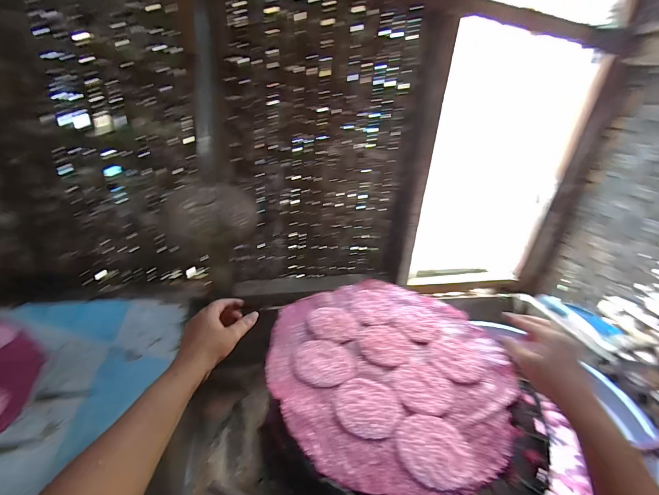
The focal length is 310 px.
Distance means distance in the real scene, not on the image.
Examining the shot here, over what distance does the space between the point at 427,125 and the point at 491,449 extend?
2.254 ft

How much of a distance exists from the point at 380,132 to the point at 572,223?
27.80 inches

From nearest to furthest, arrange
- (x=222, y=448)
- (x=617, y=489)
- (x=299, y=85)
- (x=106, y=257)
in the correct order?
(x=617, y=489)
(x=222, y=448)
(x=299, y=85)
(x=106, y=257)

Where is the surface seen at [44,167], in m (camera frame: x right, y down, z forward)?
(-0.630, -0.177, 0.682)

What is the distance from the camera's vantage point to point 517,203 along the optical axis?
42.44 inches

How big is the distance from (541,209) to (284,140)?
0.859m

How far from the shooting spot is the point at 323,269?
0.980 meters

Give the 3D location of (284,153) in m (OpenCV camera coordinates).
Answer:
(-0.113, -0.237, 0.783)

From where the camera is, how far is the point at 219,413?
68.0 cm

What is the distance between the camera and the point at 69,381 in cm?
46.9

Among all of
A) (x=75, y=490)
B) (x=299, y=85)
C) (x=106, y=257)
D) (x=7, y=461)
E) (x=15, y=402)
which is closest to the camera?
(x=75, y=490)

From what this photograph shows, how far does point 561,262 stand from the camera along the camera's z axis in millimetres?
1021

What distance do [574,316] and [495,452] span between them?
2.754 feet

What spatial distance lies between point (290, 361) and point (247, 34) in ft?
2.129

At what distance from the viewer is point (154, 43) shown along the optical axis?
60.0cm

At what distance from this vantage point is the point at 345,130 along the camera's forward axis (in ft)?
2.602

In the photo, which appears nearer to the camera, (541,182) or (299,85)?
(299,85)

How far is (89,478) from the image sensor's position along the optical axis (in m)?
0.247

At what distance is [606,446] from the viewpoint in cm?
29.9

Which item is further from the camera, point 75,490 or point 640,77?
point 640,77

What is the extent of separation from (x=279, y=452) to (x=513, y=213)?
3.512 feet

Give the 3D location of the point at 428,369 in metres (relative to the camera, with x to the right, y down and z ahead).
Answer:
(0.143, 0.175, 0.445)

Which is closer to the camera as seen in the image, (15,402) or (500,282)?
(15,402)
